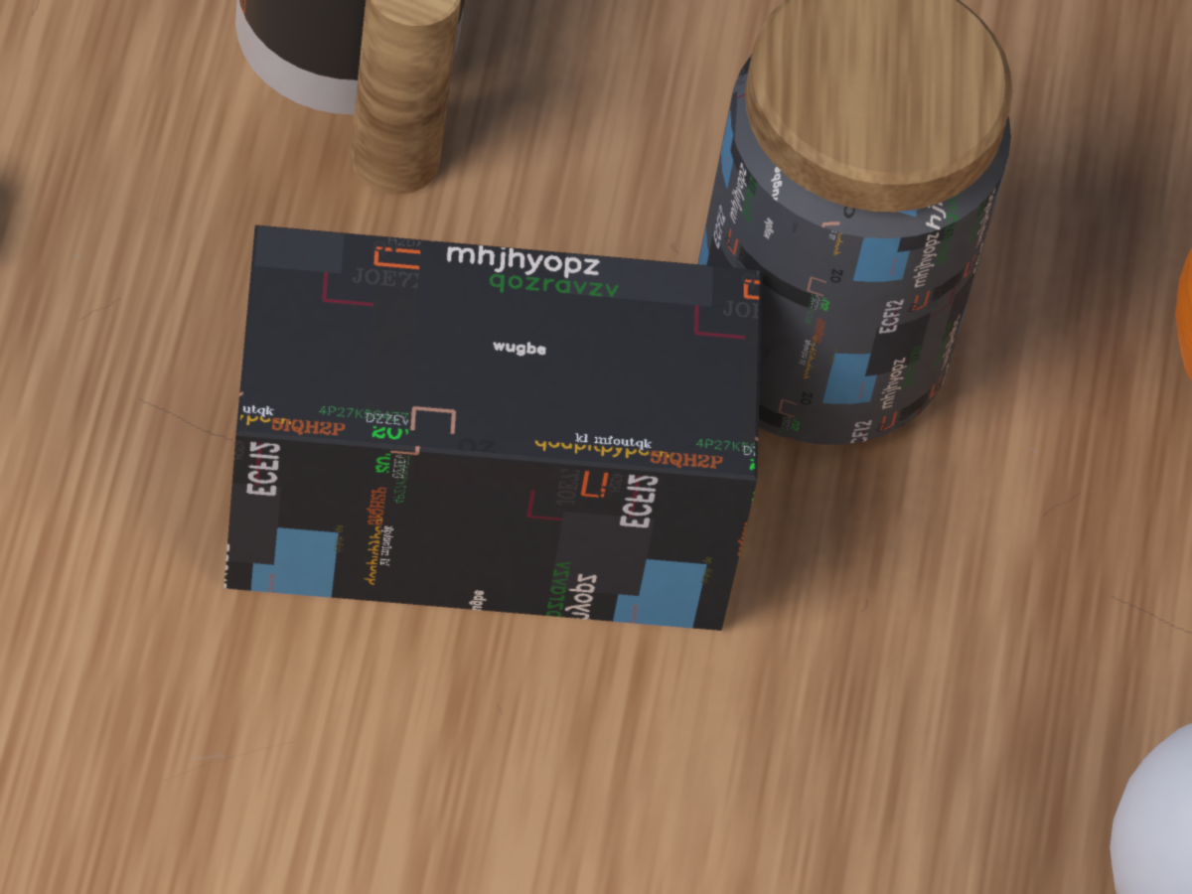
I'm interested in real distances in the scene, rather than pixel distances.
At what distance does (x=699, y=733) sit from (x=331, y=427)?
12.3 centimetres

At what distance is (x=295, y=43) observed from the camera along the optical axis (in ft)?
4.34

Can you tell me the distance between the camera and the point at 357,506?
122.8 cm

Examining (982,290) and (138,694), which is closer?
(138,694)

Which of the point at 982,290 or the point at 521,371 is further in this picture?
the point at 982,290

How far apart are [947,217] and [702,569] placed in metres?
0.10

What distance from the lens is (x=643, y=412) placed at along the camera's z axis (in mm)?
1219

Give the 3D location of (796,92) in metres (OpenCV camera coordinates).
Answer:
(0.047, -0.083, 1.217)

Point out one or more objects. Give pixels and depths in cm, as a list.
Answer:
- jar [860, 204]: 121.5 cm

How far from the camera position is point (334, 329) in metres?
1.22

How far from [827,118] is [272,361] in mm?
142

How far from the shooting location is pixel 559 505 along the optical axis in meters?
1.23

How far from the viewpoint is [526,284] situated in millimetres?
1235

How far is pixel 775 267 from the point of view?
4.079 ft

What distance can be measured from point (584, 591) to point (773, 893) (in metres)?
0.09

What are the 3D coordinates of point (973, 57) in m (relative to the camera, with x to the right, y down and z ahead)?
(0.089, -0.092, 1.228)

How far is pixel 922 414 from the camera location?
1.31m
